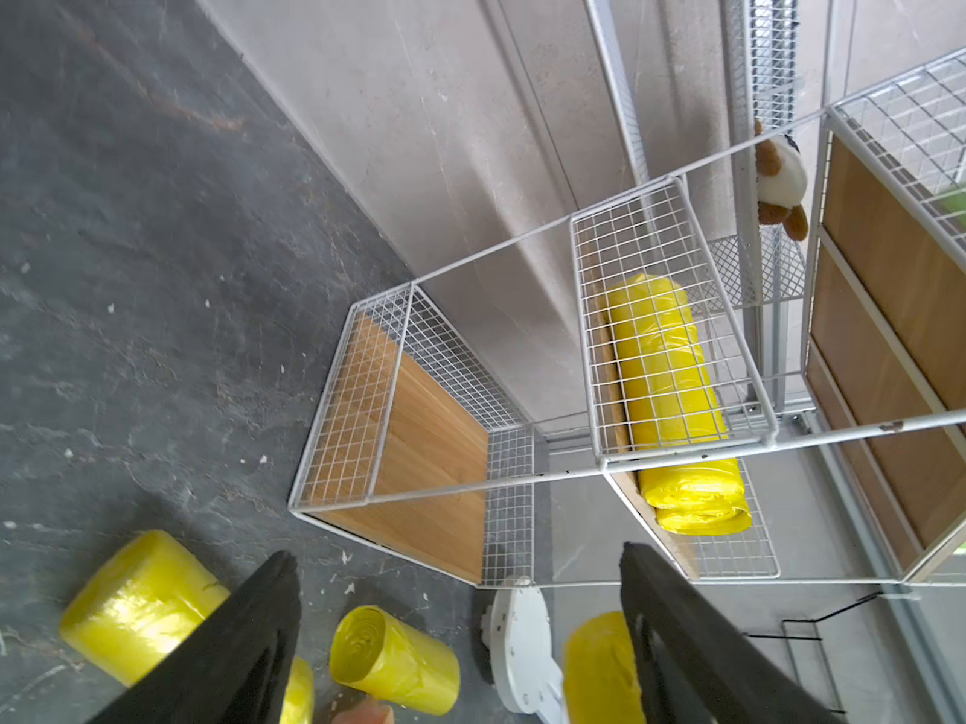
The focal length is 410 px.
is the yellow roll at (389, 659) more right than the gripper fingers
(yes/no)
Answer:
No
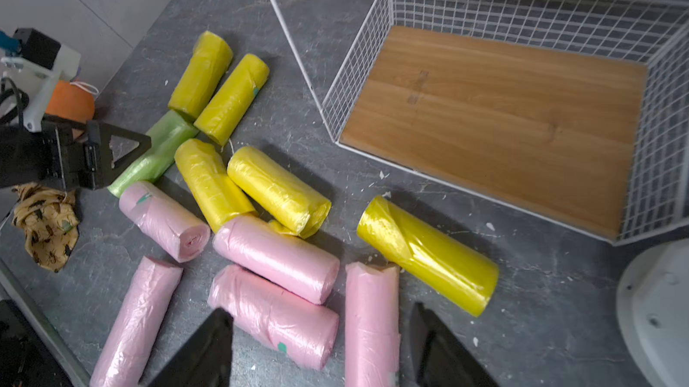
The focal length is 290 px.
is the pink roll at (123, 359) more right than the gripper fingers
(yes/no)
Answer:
No
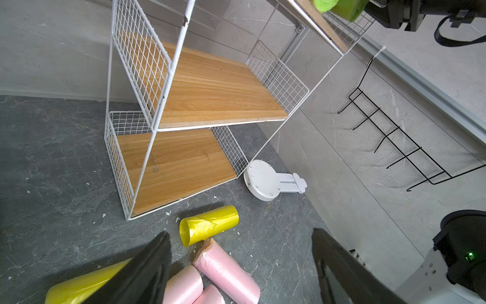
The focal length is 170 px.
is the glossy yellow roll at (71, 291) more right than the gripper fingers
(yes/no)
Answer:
No
